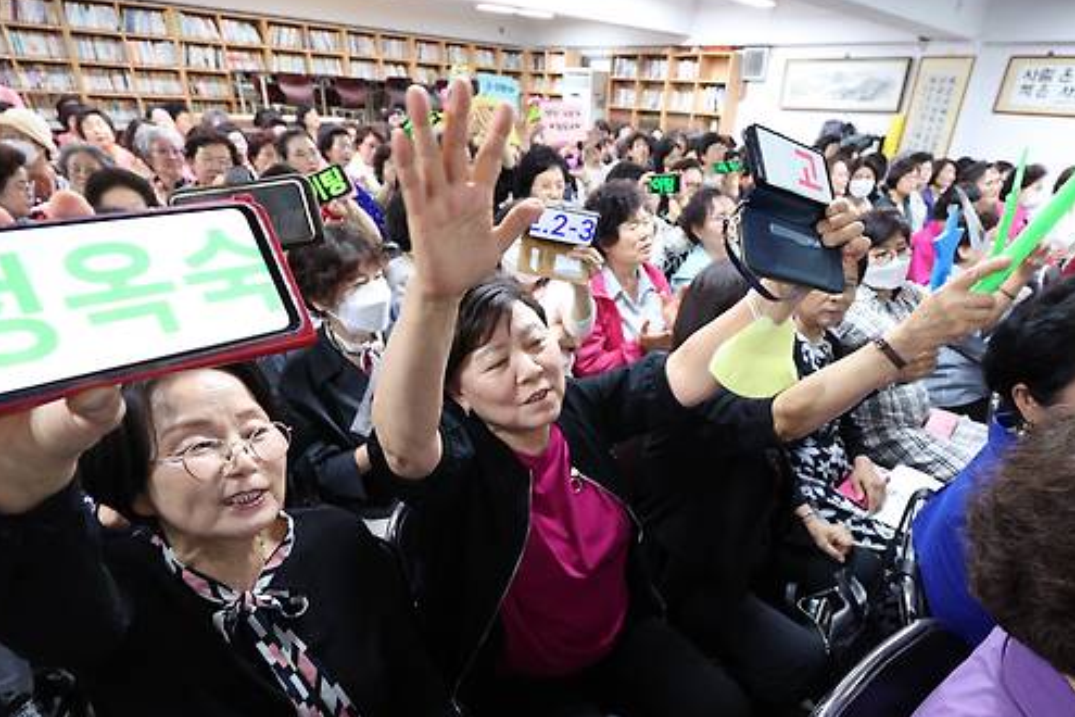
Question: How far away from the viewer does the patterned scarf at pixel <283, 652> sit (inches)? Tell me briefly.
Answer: Depth: 35.0 inches.

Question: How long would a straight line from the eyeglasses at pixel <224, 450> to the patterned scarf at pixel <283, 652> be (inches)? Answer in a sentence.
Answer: I get 9.6 inches.

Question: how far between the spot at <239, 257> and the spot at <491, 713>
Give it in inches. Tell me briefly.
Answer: About 33.1 inches, straight-line.

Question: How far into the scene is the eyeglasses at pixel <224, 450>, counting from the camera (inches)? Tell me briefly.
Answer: Somewhere near 32.3 inches.

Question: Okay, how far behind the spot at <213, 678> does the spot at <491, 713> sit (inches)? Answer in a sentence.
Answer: That's about 13.9 inches.

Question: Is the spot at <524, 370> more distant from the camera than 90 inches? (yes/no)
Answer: no

